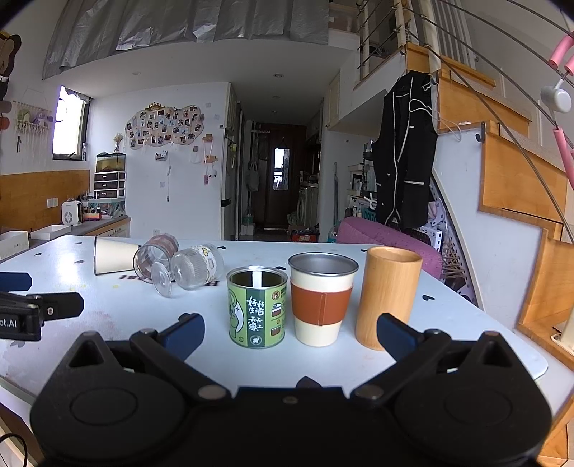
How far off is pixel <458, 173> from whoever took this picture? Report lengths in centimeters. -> 68.8 centimeters
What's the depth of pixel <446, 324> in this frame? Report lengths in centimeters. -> 36.8 centimeters
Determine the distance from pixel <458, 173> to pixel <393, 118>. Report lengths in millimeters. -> 489 millimeters
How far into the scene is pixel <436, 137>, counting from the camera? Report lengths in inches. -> 30.8 inches
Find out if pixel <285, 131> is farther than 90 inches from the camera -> yes
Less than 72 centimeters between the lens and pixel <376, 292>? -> yes
